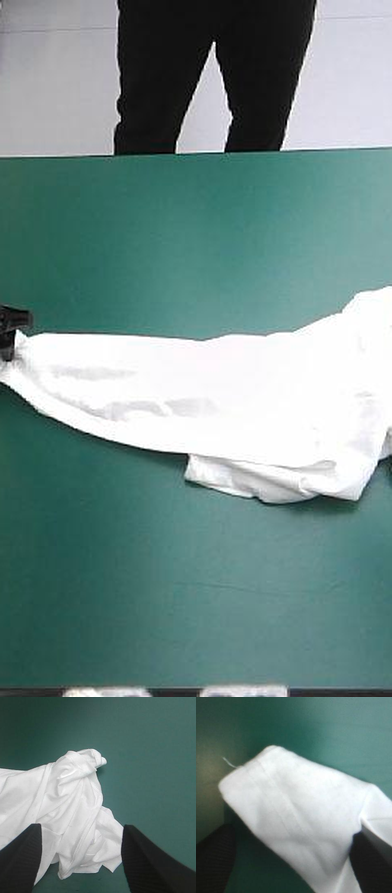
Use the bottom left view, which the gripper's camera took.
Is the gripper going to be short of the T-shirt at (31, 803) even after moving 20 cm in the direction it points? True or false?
True.
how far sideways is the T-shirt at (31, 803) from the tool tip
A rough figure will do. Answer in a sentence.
I need to move sideways to line up with the T-shirt at (31, 803), and the move is 9 cm to the left.
